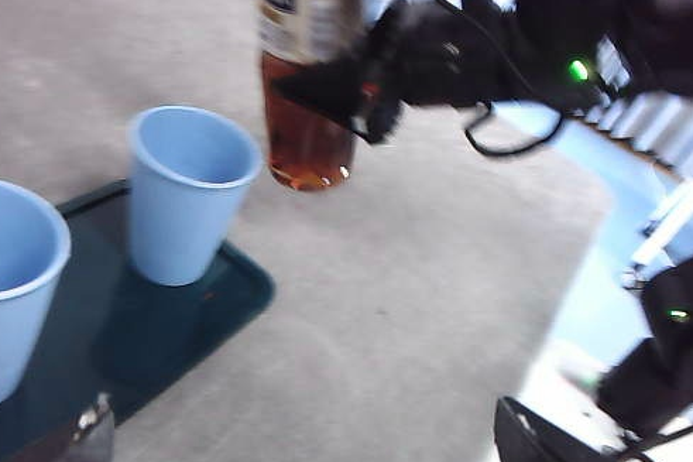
**How far should I advance the hand so its fingertips are level with the blue cup at 196,160? Tell me briefly.**
Looks like 0.37 m.

**Work out how far the dark tray at 120,335 is from the camera's viewpoint. Tell me briefly.**
The camera is 0.43 m from the dark tray at 120,335.

**quick check: the dark tray at 120,335 left or right of the tool tip
Tell me briefly.**
The answer is left.

**What's the sideways correction so the jaws line up with the blue cup at 196,160? Tell me briefly.**
Close to 0.08 m to the left.

